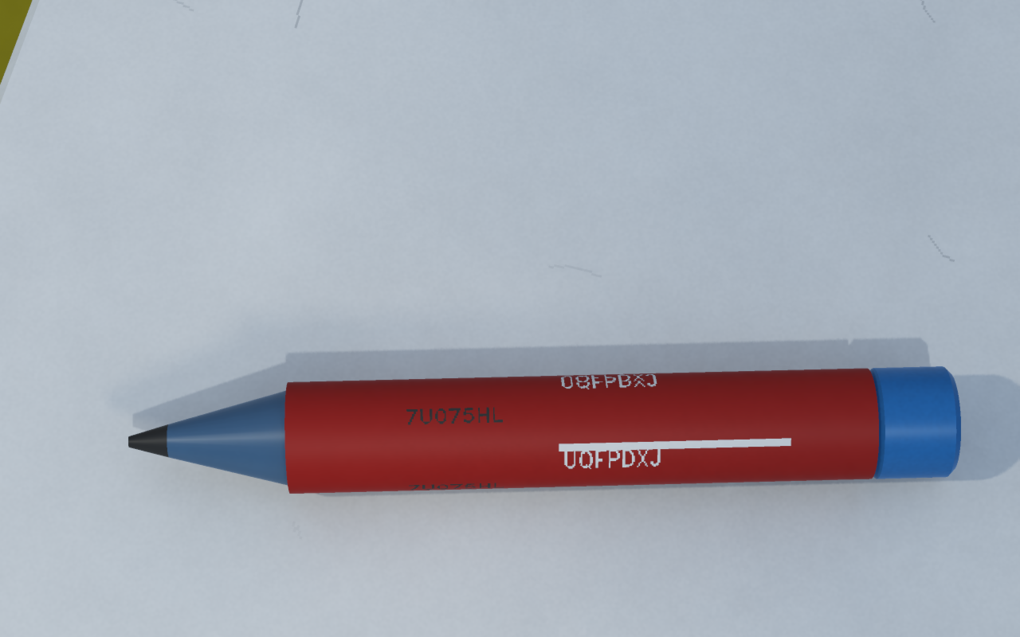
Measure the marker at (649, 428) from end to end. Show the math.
True span ≈ 13.6 cm
Opposite edges: (128, 441), (960, 421)
Apparent span = √((960 - 128)² + (441 - 421)²) = 832 px
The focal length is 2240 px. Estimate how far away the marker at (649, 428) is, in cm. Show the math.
Depth = focal length · true span / apparent span = 2240 · 13.6 / 832 = 36.6 cm
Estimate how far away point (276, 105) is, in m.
0.403
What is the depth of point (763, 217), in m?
0.396
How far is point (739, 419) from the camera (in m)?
0.363
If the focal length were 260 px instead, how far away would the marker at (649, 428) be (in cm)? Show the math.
Depth = focal length · true span / apparent span = 260 · 13.6 / 832 = 4.2 cm
